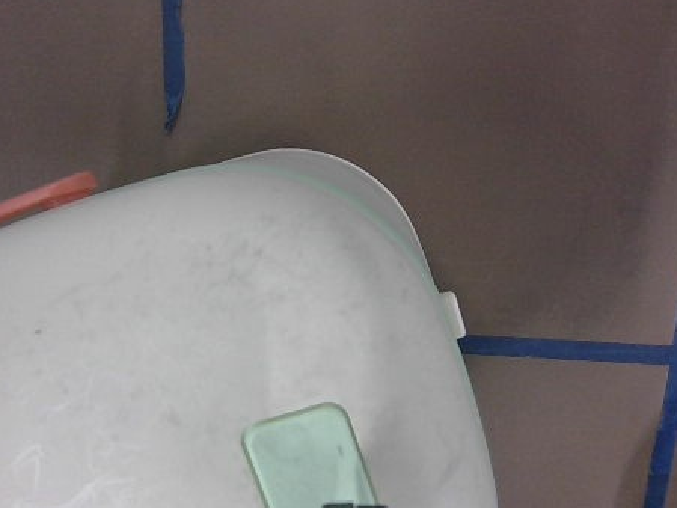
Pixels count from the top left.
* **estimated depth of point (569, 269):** 32.6 cm.
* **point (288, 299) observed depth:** 16.1 cm.
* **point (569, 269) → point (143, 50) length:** 22.1 cm.
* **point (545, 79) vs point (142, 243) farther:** Point (545, 79).
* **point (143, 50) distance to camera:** 32.3 cm.
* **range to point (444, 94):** 31.5 cm.
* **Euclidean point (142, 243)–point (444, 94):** 19.1 cm.
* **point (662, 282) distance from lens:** 32.4 cm.
